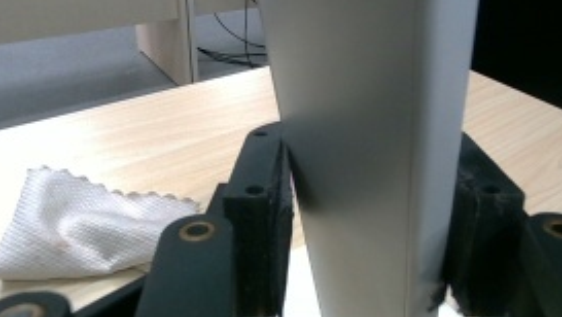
### What depth does the camera see the point at (145, 153) at? In m, please. Number only.
0.43

### What depth does the camera see the point at (128, 75) at? In m, please. Number only.
2.04

### What depth does the camera see the point at (248, 297) at? In m, please. Number only.
0.08

### What depth does the camera see the point at (52, 141) at? In m, please. Number only.
0.44

### What depth does the camera see the point at (186, 138) at? In m, please. Number only.
0.45

